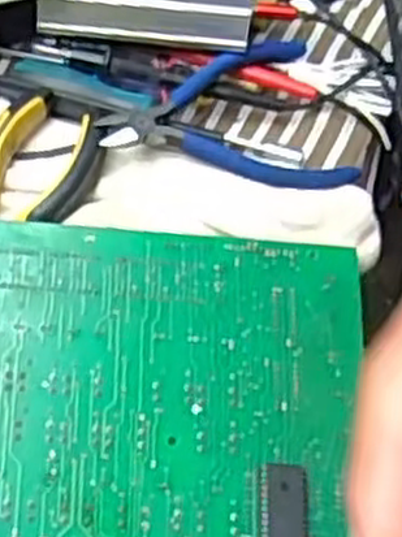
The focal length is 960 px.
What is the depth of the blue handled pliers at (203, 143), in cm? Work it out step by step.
Edge pixels: (96, 123), (361, 174)
Real size parallel to the image plane: about 12.6 cm
Apparent size = sqrt((361 - 96)^2 + (174 - 123)^2) = 270 px
Distance from the camera = focal length * real size / apparent size = 960 * 12.6 / 270 = 44.8 cm
